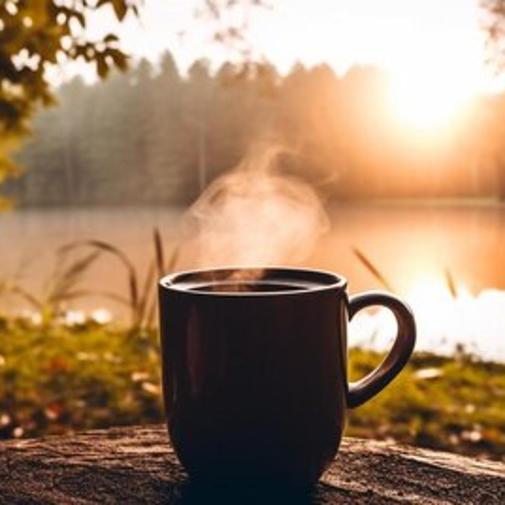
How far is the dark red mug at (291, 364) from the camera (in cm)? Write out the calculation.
Opposite edges: (161, 345), (416, 345)
Actual size ≈ 11.6 cm
Size in the image = 416 − 161 = 255 px
Focal length ≈ 900 px
Distance from the camera = focal length × actual size / size in the image = 900 × 11.6 / 255 = 40.9 cm
